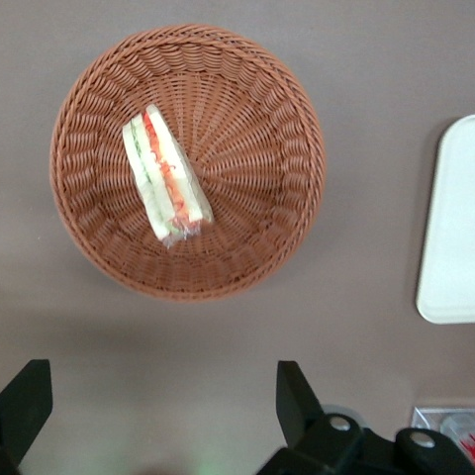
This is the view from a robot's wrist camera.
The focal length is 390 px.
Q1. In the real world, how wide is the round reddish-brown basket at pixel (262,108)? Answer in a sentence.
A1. That'd be about 11.4 inches.

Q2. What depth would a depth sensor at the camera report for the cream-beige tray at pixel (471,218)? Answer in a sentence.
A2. The cream-beige tray at pixel (471,218) sits about 18.6 inches away.

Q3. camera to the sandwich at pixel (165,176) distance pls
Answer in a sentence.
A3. It's roughly 14.4 inches from the lens.

